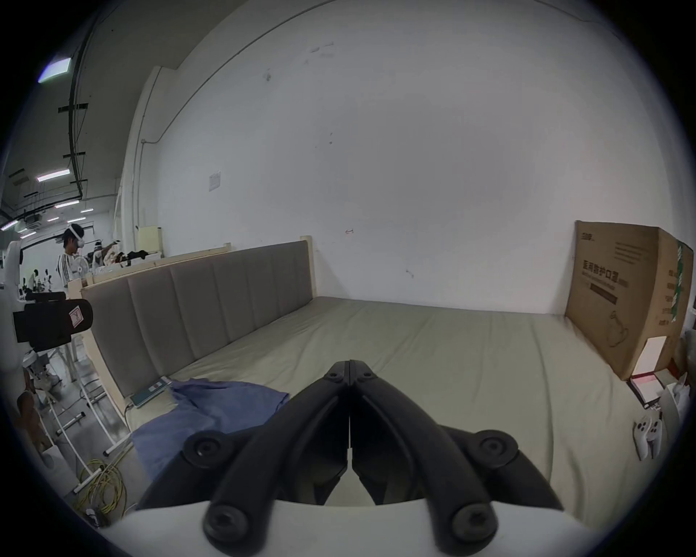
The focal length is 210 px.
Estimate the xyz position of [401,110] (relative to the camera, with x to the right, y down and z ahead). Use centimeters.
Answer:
(28.5, -89.0, 82.6)

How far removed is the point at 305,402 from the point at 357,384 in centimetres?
2.4

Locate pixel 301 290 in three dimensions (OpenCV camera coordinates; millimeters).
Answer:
(-262, 64, 1151)

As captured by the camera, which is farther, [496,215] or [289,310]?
[289,310]

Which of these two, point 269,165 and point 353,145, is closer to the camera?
point 353,145

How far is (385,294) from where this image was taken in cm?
112.7

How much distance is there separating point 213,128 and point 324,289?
6.770 ft

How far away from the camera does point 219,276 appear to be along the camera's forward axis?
685 mm

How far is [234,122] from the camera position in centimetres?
132.0

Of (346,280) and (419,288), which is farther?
(346,280)

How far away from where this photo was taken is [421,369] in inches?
21.28

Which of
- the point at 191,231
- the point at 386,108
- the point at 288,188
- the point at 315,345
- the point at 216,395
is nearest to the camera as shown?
the point at 216,395

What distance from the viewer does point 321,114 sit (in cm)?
100.9

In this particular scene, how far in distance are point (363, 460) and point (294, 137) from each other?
1512 mm

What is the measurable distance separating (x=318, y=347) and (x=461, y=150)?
1.09 m

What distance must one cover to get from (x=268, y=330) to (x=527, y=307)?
127.9 centimetres

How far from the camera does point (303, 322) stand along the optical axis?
90.7 cm

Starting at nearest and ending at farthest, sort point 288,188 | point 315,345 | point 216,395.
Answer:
point 216,395
point 315,345
point 288,188

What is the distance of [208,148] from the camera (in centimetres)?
153.9

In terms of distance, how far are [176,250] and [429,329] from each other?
3.21m

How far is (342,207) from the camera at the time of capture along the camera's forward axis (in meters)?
1.12

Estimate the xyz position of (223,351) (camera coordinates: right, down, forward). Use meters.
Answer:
(-0.473, 0.273, 0.659)

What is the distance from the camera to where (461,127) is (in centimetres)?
73.2
